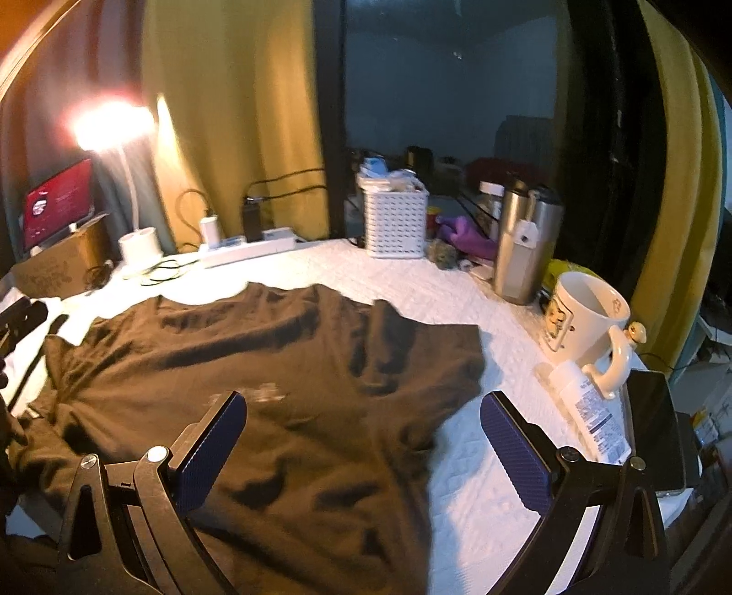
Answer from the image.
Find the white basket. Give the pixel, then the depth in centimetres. <395, 219>, 43.1 centimeters
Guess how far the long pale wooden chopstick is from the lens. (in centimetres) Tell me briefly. This image doesn't seem to have a long pale wooden chopstick in it.
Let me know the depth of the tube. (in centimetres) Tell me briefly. 17.8 centimeters or so.
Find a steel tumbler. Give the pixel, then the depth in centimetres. <526, 246>, 28.8 centimeters
